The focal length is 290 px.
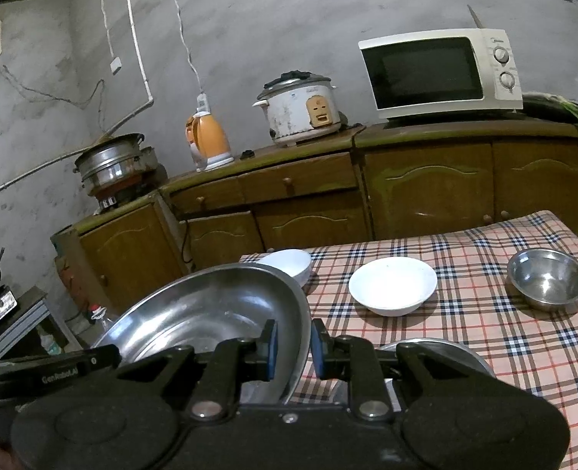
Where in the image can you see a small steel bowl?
(547,278)

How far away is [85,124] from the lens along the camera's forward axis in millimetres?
1723

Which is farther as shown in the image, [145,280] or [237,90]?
[237,90]

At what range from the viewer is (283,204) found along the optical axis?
35.93 inches

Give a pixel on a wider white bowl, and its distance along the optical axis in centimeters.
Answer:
(392,286), 49.2 centimeters

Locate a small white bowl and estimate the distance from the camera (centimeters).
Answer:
(288, 262), 61.4 centimeters

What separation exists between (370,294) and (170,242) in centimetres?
91.1

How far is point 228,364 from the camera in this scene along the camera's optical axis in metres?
0.07

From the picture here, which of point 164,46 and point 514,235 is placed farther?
point 164,46

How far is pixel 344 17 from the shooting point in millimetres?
951

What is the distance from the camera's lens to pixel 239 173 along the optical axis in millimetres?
916

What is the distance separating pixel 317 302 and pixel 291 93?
2.271 feet

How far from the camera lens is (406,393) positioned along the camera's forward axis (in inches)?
2.62

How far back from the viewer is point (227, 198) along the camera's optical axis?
3.175 feet

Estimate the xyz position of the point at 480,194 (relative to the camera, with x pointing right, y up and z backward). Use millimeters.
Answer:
(524, 120, -653)

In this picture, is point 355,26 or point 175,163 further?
point 175,163

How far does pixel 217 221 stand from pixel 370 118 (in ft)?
2.52

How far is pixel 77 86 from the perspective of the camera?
1.60m

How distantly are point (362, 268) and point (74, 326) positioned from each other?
1.97 meters

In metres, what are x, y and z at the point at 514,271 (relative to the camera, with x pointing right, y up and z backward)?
(0.393, -0.054, -0.381)
